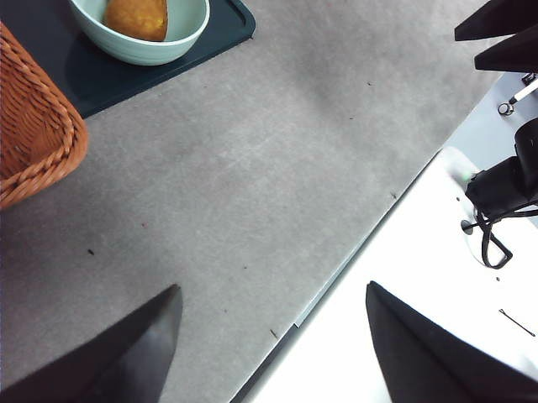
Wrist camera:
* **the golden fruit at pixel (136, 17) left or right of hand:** left
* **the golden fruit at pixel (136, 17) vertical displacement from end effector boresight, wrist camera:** up: 0.10 m
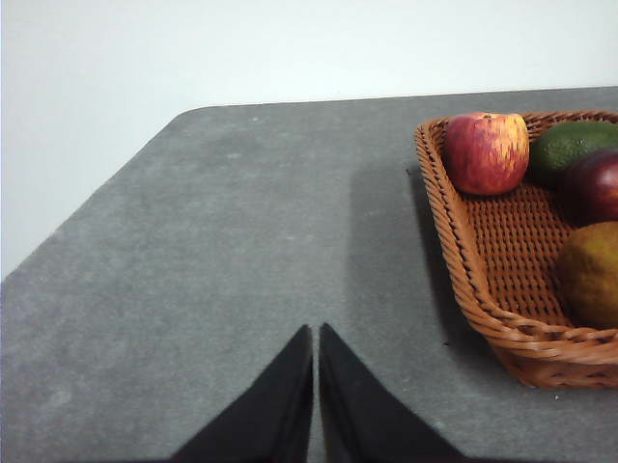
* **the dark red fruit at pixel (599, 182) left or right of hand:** right
